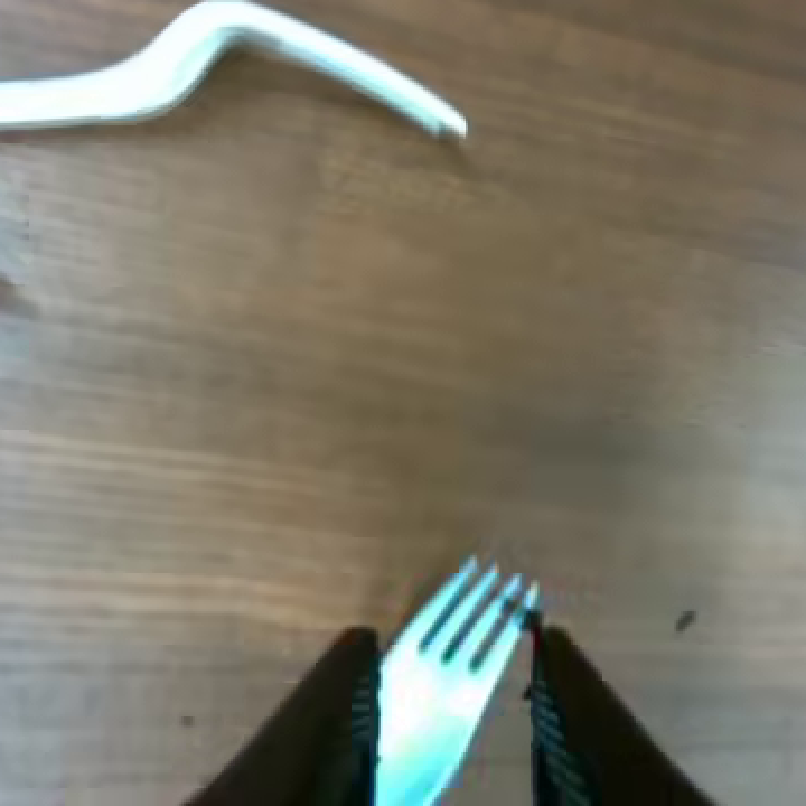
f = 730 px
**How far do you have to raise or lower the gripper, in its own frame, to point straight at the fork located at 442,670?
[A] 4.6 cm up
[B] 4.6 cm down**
B

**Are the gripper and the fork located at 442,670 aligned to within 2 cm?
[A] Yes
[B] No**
B

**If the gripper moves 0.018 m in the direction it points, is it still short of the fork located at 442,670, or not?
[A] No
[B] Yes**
B

